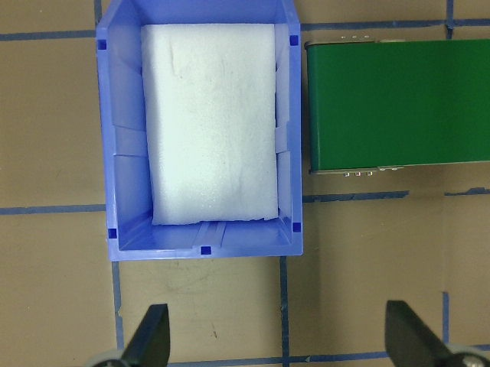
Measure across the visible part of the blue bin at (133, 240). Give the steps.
Real span ≈ 20.2 cm
Edge pixels: (102, 130), (300, 128)
Span in pixels = √((300 - 102)² + (130 - 128)²) = 198 px
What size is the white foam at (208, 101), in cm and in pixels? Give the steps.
Real span ≈ 25.4 cm
Edge pixels: (207, 24), (211, 219)
Span in pixels = √((211 - 207)² + (219 - 24)²) = 195 px
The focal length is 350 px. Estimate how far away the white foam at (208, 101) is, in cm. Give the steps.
Depth = focal length · real span / span in pixels = 350 · 25.4 / 195 = 45.6 cm
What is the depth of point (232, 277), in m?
0.515
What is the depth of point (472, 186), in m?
0.515
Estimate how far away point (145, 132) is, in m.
0.462
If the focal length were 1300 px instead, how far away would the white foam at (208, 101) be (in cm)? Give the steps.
Depth = focal length · real span / span in pixels = 1300 · 25.4 / 195 = 169.3 cm
